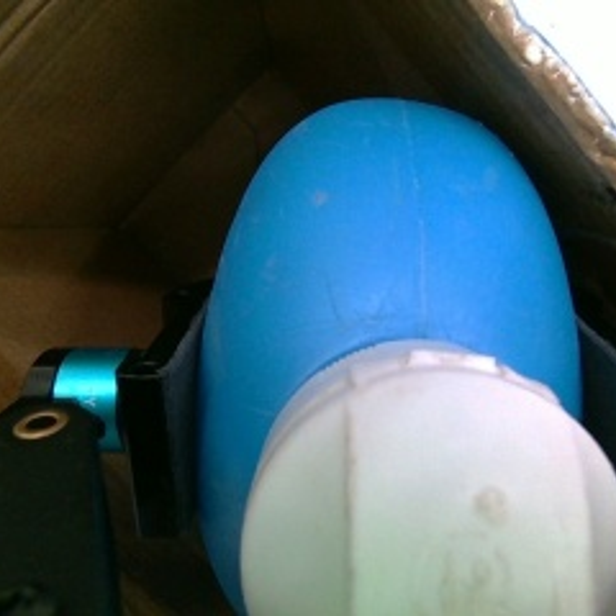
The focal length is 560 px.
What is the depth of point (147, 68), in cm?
14.6
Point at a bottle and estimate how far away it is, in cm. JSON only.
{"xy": [411, 283], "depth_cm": 7.5}
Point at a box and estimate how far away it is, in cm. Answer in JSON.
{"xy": [29, 139], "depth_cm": 12.3}
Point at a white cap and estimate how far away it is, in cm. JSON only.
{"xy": [437, 504], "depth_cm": 5.2}
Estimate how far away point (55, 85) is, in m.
0.115
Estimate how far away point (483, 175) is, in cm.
8.3
